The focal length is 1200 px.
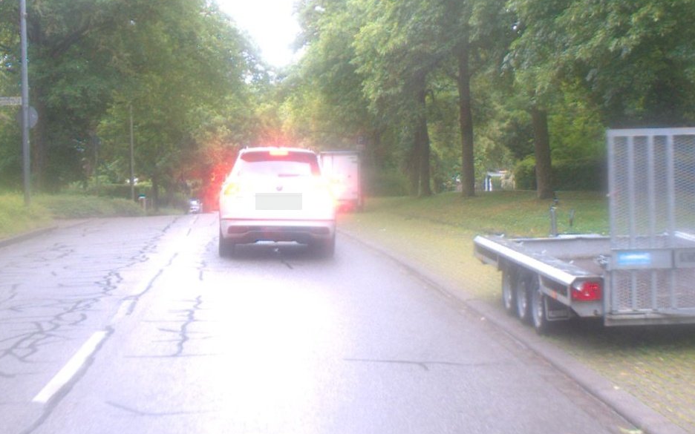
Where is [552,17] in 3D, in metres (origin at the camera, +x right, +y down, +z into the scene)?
(3.69, -3.43, 21.53)

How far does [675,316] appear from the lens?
29.9ft

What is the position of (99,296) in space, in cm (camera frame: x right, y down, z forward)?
(-274, 83, 1327)

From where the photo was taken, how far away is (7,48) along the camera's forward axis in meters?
46.3

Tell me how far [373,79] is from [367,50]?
28.4 inches

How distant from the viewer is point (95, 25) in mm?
45622

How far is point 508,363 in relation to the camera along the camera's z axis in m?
8.91

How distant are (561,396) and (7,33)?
4831 cm

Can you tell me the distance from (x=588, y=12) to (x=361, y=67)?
8.59 m

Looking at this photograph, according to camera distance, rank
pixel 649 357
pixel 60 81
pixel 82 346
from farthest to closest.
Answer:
pixel 60 81
pixel 82 346
pixel 649 357

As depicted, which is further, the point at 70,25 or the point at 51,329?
the point at 70,25

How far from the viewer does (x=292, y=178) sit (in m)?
17.7

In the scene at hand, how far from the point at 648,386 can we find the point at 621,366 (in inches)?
36.1

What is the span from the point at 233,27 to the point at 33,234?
81.4ft

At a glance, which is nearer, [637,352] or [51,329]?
[637,352]

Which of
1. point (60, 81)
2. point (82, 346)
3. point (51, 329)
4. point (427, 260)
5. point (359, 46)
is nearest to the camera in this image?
point (82, 346)

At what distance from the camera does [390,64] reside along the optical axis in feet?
97.7

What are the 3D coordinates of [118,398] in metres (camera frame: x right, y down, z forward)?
(-1.44, 1.09, 7.58)

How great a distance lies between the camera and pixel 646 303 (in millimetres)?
9105

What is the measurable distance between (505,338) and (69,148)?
4431 centimetres

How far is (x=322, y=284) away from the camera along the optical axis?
14.4 meters

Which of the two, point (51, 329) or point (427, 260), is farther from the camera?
point (427, 260)

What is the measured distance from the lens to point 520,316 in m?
11.2
